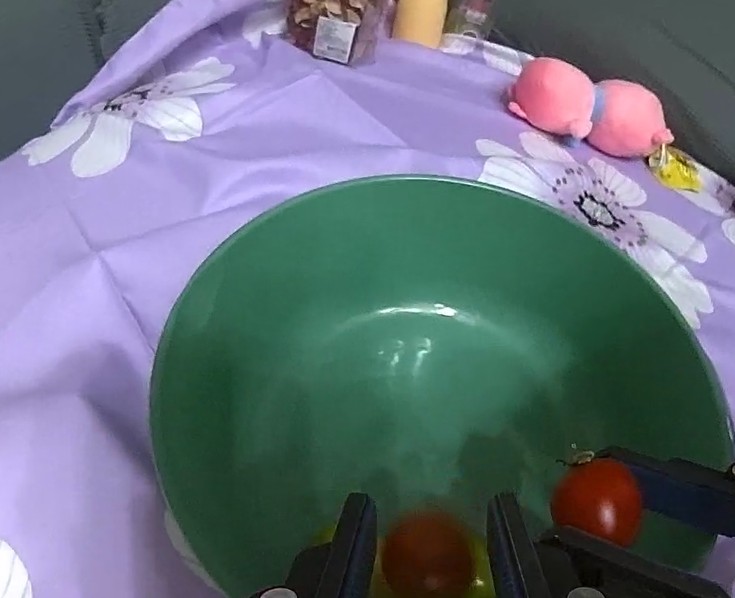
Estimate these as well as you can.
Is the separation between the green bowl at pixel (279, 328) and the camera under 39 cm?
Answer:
yep
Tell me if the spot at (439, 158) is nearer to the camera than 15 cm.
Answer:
nope
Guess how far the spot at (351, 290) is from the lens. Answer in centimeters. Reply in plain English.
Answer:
It's roughly 24 cm from the lens.
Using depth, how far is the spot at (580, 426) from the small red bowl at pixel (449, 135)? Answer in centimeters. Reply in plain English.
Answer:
I can't spot any small red bowl.
